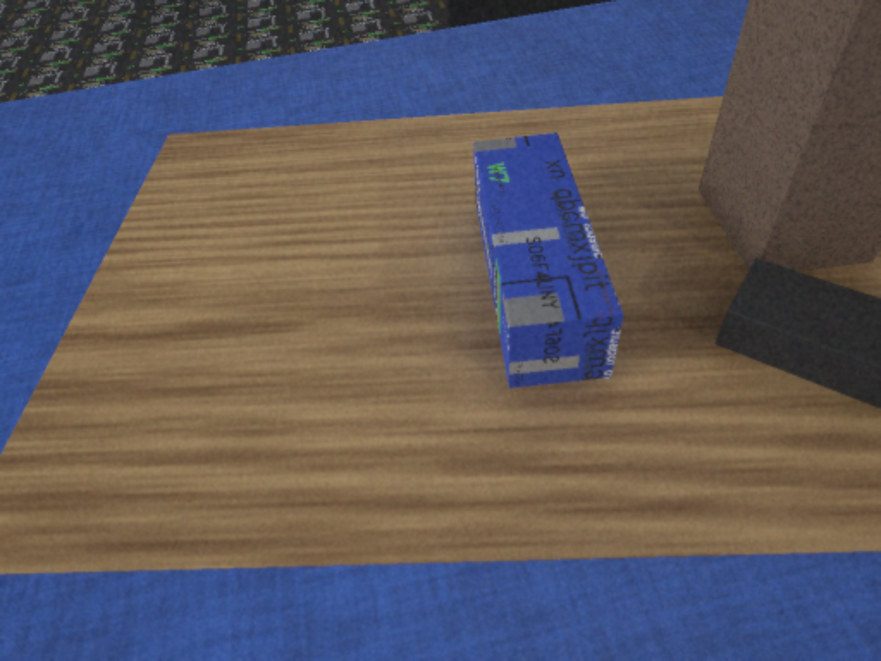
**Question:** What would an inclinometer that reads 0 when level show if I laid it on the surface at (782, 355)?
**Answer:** Approx. 90°

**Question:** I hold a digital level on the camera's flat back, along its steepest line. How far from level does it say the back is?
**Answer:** Approx. 42°

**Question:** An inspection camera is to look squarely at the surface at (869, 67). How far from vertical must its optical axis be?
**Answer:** Approx. 90°

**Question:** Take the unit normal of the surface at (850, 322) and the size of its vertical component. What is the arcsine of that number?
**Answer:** Approx. 90°

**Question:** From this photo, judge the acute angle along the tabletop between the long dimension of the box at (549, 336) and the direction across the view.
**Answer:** Approx. 86°

